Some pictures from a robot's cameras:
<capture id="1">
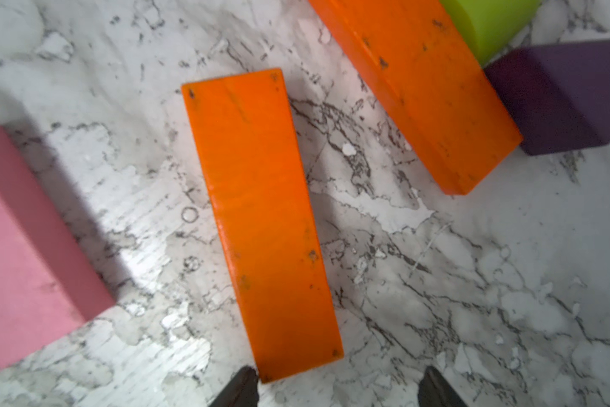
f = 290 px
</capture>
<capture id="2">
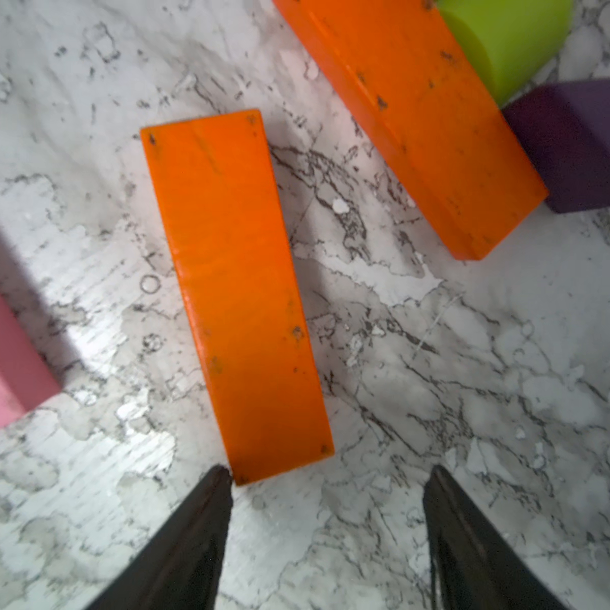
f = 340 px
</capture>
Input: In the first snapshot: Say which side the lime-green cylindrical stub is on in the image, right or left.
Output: Right
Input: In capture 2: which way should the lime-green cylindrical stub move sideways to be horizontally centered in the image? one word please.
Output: Left
